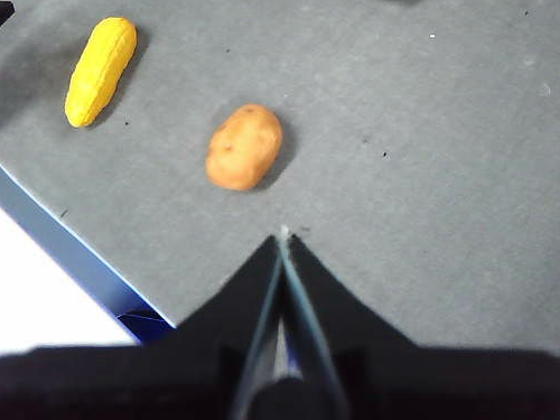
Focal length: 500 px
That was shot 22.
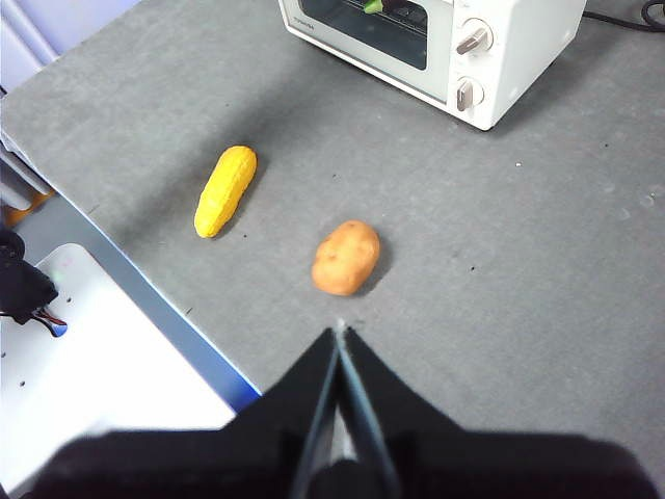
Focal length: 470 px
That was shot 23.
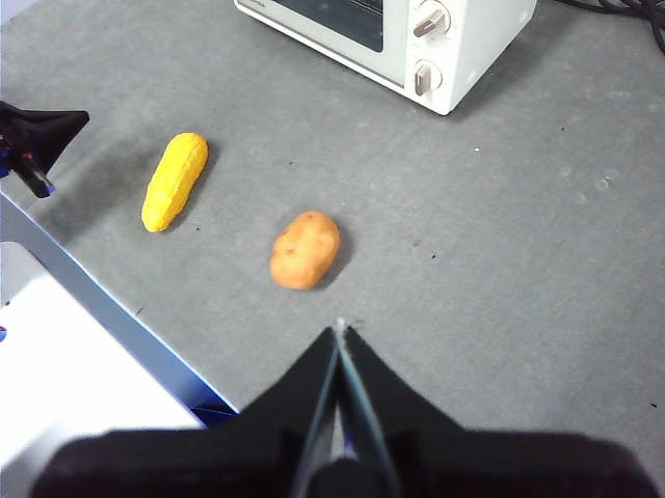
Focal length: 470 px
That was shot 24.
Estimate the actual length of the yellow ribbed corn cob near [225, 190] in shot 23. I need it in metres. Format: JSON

{"answer_m": 0.130}

